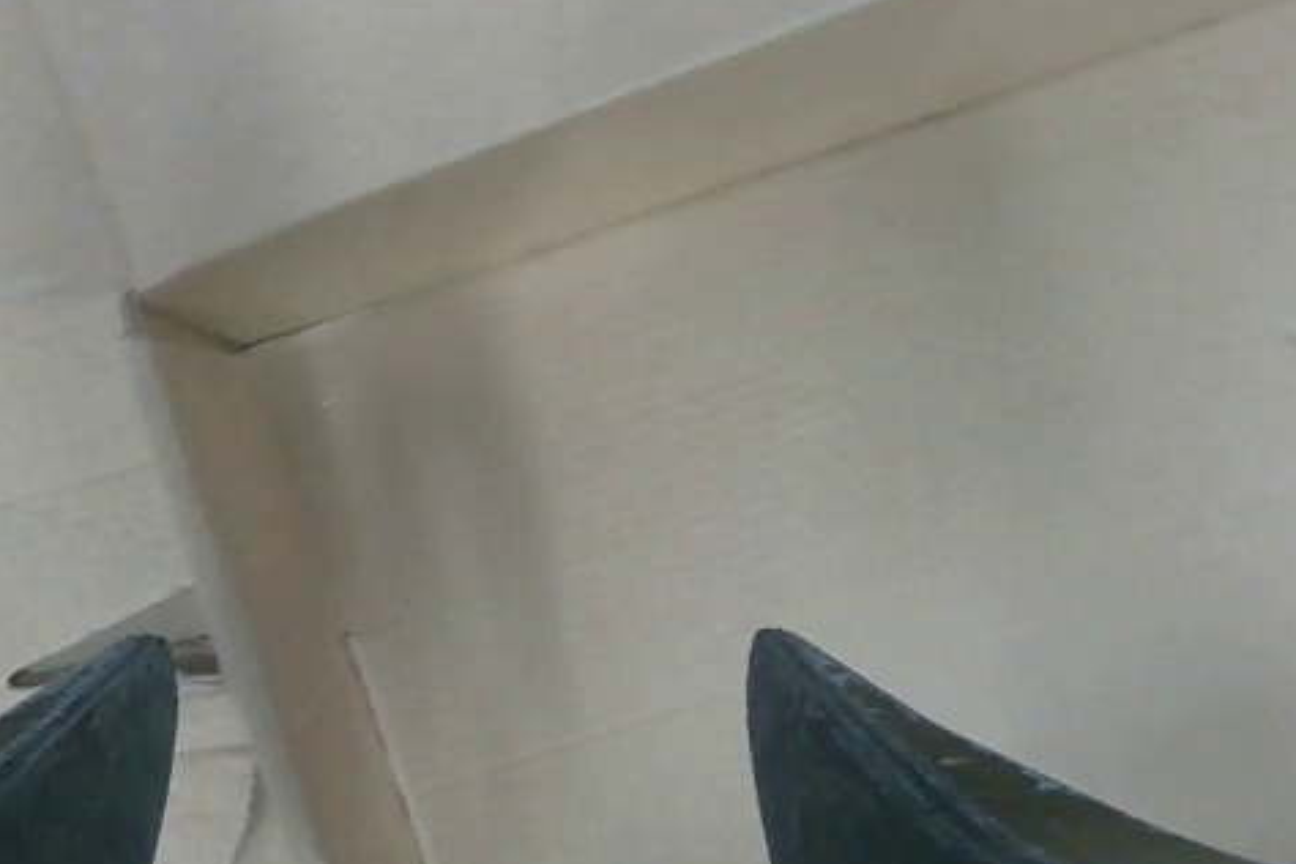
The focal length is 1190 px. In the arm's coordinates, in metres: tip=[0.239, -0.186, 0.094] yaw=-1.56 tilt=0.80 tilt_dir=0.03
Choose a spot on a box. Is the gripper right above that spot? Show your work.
Box: pixel (1013, 345)
Where the gripper would land: (470, 572)
Offset right in the image ≈ 0.105 m
Offset up in the image ≈ 0.043 m
Image right, in the arm's axes = (cos(yaw), sin(yaw)) = (cos(-1.56), sin(-1.56)) = (0.011, -1.000)
Image up, in the arm's axes = (-sin(yaw), cos(yaw)) = (1.000, 0.011)
Move = offset right · image right + offset up · image up = 0.105 · (0.011, -1.000) + 0.043 · (1.000, 0.011) = (0.044, -0.105) m
Target = tip + move = (0.239, -0.186) + (0.044, -0.105) = (0.283, -0.291) m
Distance to move = √(0.044² + (-0.105)²) = 0.114 m
Lined up (within 0.02 m)? 0.114 ≥ 0.02, so no
